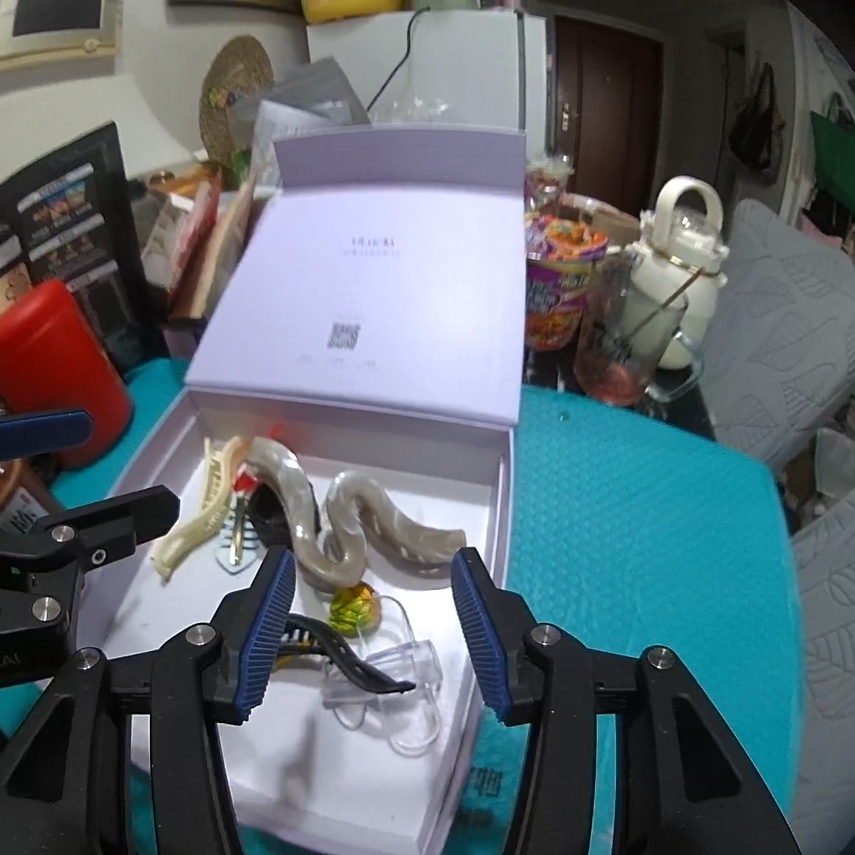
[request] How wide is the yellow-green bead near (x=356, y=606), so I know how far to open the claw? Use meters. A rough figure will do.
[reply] 0.03 meters
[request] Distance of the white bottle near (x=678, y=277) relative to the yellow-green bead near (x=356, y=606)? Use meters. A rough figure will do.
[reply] 0.36 meters
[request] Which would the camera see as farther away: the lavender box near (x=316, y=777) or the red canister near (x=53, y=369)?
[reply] The red canister
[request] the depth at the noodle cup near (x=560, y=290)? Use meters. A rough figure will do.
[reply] 0.30 meters
